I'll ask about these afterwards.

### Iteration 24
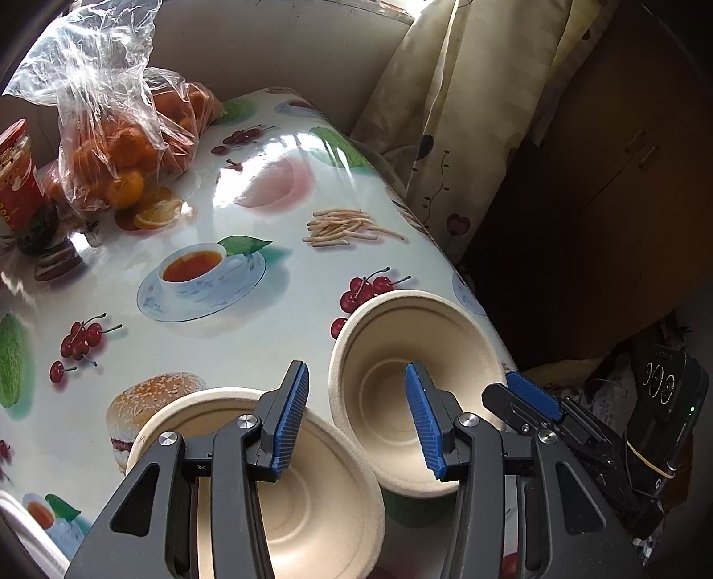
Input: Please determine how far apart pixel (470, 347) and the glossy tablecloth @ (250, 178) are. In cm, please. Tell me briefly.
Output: Best guess: 26.1 centimeters.
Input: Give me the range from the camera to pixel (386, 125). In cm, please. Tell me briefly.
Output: Its depth is about 50.4 centimeters.

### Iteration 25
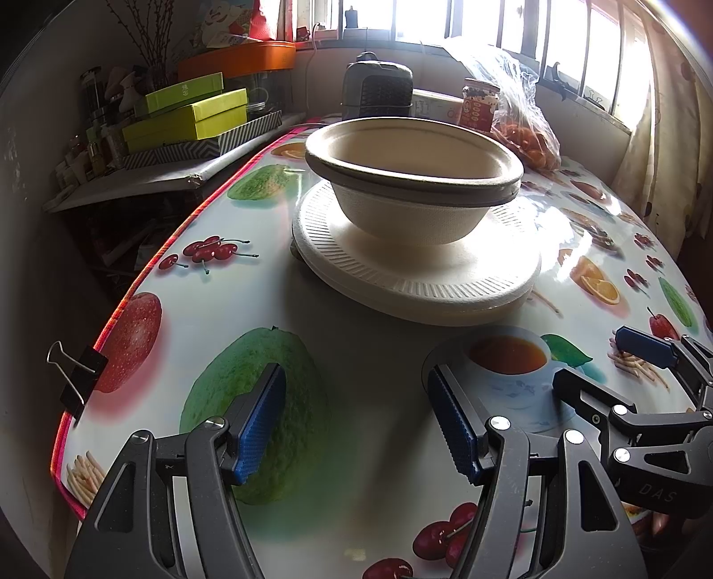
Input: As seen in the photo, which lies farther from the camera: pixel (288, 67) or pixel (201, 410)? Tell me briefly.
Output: I'd go with pixel (288, 67).
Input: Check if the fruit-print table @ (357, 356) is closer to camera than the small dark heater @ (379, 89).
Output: Yep.
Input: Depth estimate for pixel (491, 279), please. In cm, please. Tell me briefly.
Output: Maybe 14.1 centimeters.
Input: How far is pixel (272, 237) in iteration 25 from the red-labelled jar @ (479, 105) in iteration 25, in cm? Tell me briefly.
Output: Around 41.6 centimeters, point to point.
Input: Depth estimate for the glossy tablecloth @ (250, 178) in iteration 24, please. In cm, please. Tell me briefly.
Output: The glossy tablecloth @ (250, 178) in iteration 24 sits about 25.2 centimeters away.
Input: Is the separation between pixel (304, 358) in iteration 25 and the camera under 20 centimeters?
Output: Yep.
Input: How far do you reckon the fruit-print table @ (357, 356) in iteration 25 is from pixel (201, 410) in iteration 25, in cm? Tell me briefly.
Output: Estimated: 8.4 centimeters.
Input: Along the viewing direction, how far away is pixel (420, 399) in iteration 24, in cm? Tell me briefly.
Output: Roughly 9.4 centimeters.
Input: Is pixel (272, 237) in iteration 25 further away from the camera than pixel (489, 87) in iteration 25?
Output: Nope.
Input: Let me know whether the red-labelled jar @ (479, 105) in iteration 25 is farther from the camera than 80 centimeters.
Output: Nope.
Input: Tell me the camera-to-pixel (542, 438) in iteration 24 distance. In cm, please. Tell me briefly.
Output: Estimated at 6.0 centimeters.
